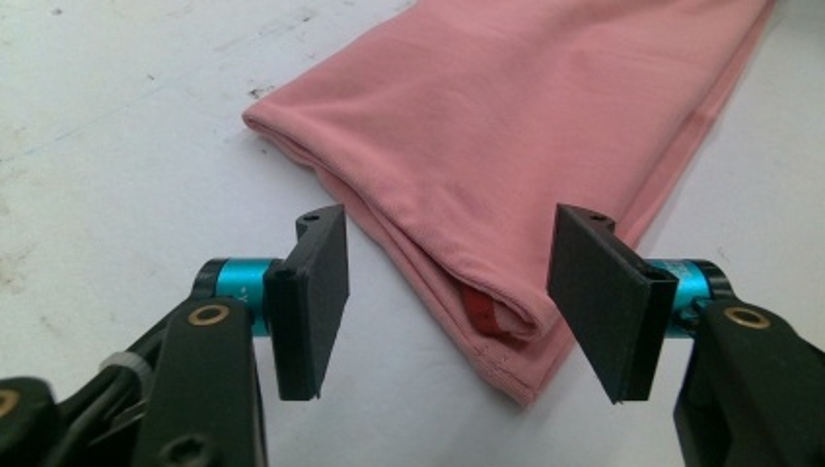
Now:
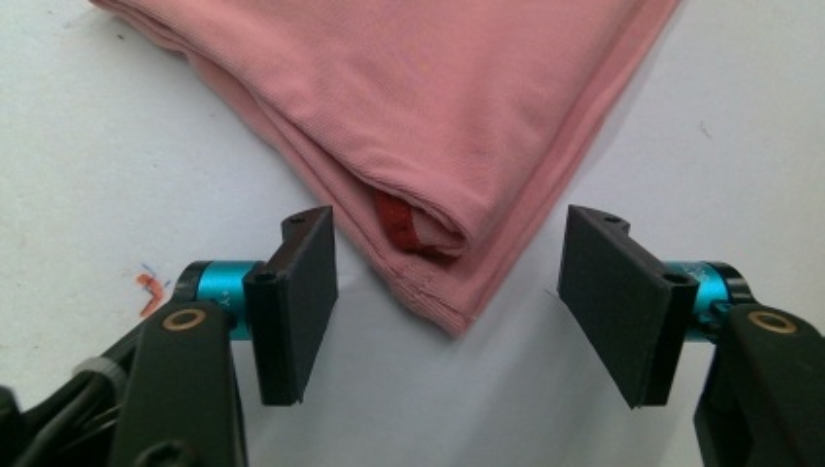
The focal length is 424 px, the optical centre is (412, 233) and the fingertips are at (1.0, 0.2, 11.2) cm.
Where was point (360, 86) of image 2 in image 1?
[453, 205]
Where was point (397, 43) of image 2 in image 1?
[480, 174]
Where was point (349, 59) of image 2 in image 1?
[444, 184]
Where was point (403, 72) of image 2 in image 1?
[484, 196]
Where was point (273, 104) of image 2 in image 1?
[385, 212]
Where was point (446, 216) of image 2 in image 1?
[523, 310]
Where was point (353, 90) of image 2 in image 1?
[447, 207]
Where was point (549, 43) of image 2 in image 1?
[596, 182]
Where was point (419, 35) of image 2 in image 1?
[495, 168]
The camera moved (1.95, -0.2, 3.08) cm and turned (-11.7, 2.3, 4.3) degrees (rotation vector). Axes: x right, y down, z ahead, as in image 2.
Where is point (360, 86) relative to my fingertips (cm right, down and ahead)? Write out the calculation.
Same point in image 1: (453, 205)
Lens distortion: small
With the camera's turn undone = (453, 205) rotated by (11.7, -2.3, -4.3) degrees = (431, 113)
Disparity in x = 431 − 360 = 71 px
Pixels from centre = 431 − 412 = 19 px
Depth = (focal length × move right − pixels from centre × move ahead) / disparity = (424 × 1.95 − 19 × 3.08) / 71 = (826.8 − 58.52) / 71 = 768.28 / 71 = 10.8 cm
Right of the camera = (x − centre x) × depth / focal length = (360 − 412) × 10.8 / 424 = -1.3 cm
Down from the camera = (y − centre y) × depth / focal length = (86 − 233) × 10.8 / 424 = -3.7 cm
Offset = (right, down, depth) − fingertips = (-1.3, -3.7, 10.8) − (1.0, 0.2, 11.2) = (-2.3, -3.9, -0.4) cm
If I closed now, would that point be between the fingertips? no
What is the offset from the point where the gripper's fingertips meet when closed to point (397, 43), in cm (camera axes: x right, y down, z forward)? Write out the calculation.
Same point in image 1: (480, 174)
Lens distortion: small
With the camera's turn undone = (480, 174) rotated by (11.7, -2.3, -4.3) degrees = (458, 78)
Disparity in x = 458 − 397 = 61 px
Pixels from centre = 458 − 412 = 46 px
Depth = (focal length × move right − pixels from centre × move ahead) / disparity = (424 × 1.95 − 46 × 3.08) / 61 = (826.8 − 141.68) / 61 = 685.12 / 61 = 11.2 cm
Right of the camera = (x − centre x) × depth / focal length = (397 − 412) × 11.2 / 424 = -0.4 cm
Down from the camera = (y − centre y) × depth / focal length = (43 − 233) × 11.2 / 424 = -5.0 cm
Offset = (right, down, depth) − fingertips = (-0.4, -5.0, 11.2) − (1.0, 0.2, 11.2) = (-1.4, -5.2, 0.0) cm
If I closed now, would that point be between the fingertips? no
